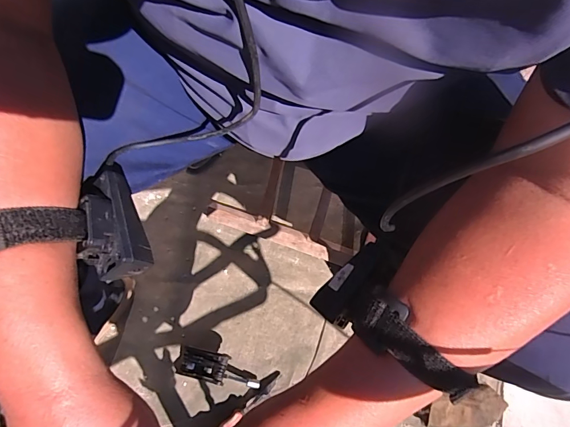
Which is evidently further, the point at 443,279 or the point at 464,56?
the point at 443,279

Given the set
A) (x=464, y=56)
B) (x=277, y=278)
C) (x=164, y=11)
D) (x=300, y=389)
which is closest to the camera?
(x=464, y=56)

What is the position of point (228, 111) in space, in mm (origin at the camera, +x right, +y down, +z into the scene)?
(-48, -87, 336)

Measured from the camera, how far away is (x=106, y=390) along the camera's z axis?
0.21 m

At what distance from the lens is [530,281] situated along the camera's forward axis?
8.50 inches

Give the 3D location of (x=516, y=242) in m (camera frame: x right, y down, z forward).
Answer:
(0.126, 0.016, 0.218)

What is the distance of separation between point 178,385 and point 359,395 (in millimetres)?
465

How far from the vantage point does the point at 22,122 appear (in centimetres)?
21.1

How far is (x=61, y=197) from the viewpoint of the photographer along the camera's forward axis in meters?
0.23

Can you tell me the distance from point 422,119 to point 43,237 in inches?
13.57

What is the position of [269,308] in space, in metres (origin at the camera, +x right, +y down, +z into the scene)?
(-0.027, 0.168, 0.696)

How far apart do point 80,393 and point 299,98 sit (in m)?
0.21

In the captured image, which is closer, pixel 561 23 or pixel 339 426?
pixel 561 23

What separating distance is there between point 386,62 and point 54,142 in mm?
199

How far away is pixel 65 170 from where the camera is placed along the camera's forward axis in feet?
0.78

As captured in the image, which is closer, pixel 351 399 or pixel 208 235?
pixel 351 399

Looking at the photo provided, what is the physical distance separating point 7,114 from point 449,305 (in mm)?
267

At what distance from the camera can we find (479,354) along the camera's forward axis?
0.764 feet

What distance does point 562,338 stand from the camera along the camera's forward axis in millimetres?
260

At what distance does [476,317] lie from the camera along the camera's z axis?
22.8 cm

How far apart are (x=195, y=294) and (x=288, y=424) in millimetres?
474

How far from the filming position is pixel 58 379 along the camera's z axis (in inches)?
7.74

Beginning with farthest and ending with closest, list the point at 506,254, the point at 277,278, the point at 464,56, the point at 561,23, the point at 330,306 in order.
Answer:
the point at 277,278 → the point at 330,306 → the point at 506,254 → the point at 464,56 → the point at 561,23
